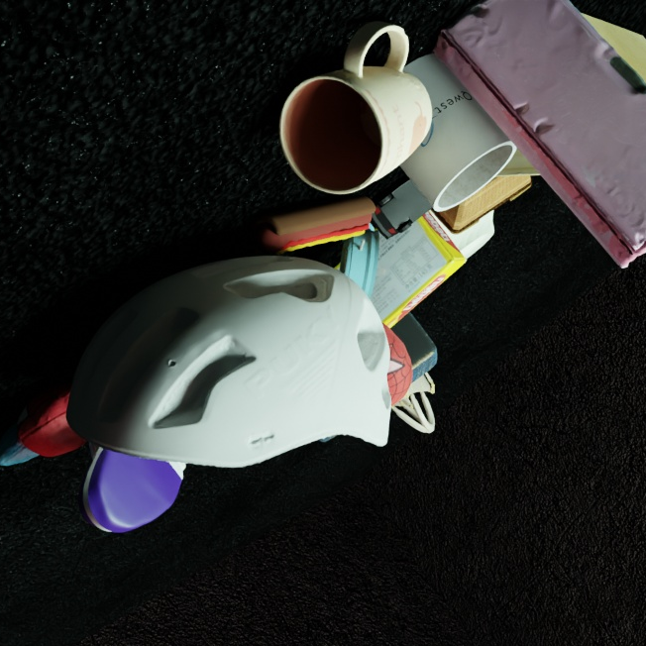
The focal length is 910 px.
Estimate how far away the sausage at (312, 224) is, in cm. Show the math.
Endpoints: (261, 237), (376, 211)
Physical span ~ 11.0 cm
Span in pixels = sqrt((376 - 261)**2 + (237 - 211)**2) = 118 px
Distance = focal length * physical span / span in pixels = 910 * 11.0 / 118 = 84.8 cm
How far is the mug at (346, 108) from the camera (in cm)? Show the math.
Endpoints: (283, 152), (408, 39)
Physical span ~ 12.2 cm
Span in pixels = sqrt((408 - 283)**2 + (152 - 39)**2) = 169 px
Distance = focal length * physical span / span in pixels = 910 * 12.2 / 169 = 65.7 cm
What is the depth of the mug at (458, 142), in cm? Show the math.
Endpoints: (405, 68), (497, 175)
Physical span ~ 11.7 cm
Span in pixels = sqrt((497 - 405)**2 + (175 - 68)**2) = 141 px
Distance = focal length * physical span / span in pixels = 910 * 11.7 / 141 = 75.5 cm
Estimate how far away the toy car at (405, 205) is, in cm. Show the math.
Endpoints: (375, 228), (421, 192)
Physical span ~ 6.1 cm
Span in pixels = sqrt((421 - 375)**2 + (228 - 192)**2) = 58 px
Distance = focal length * physical span / span in pixels = 910 * 6.1 / 58 = 95.7 cm
